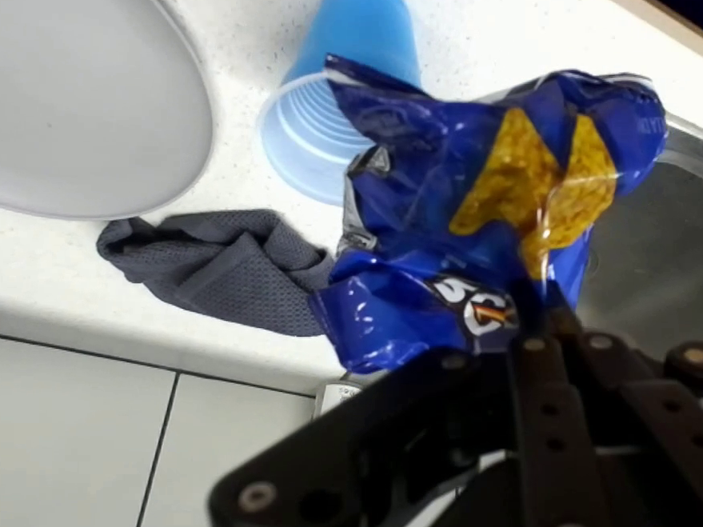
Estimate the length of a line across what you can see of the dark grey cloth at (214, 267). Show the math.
True size ≈ 9.7 cm
Edges: (203, 314), (227, 212)
Size in the image = √((227 - 203)² + (314 - 212)²) = 105 px
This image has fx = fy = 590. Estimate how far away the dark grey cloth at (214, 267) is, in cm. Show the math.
Depth = focal length × true size / size in the image = 590 × 9.7 / 105 = 54.5 cm
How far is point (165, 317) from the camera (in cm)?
63.9
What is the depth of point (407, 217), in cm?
15.2
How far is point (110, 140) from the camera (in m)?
0.439
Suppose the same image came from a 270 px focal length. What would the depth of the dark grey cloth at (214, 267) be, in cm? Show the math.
Depth = focal length × true size / size in the image = 270 × 9.7 / 105 = 24.9 cm
